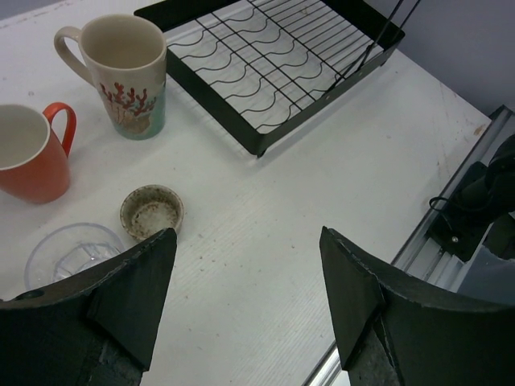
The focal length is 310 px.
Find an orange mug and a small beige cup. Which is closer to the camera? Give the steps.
Orange mug: at (35, 169), depth ≈ 31.9 cm
Small beige cup: at (122, 47), depth ≈ 38.7 cm
Compare the depths: 31.9 < 38.7
Closer to the camera: orange mug
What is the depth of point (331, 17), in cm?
65.4
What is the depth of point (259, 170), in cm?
46.9
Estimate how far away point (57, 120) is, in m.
0.440
